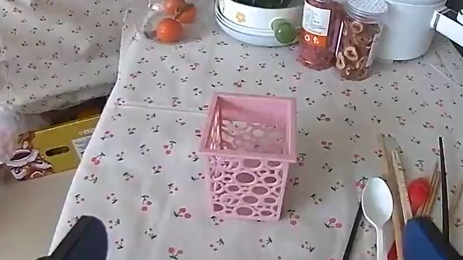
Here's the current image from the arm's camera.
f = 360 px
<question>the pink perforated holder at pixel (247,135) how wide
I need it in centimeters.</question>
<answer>7.2 cm.</answer>
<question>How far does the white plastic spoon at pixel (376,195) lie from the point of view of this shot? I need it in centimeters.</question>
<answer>35.9 cm.</answer>
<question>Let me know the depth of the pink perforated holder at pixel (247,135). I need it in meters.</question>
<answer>0.348 m.</answer>
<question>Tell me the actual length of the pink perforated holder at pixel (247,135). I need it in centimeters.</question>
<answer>11.7 cm.</answer>
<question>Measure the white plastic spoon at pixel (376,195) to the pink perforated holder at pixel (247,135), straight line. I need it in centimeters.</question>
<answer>15.3 cm.</answer>
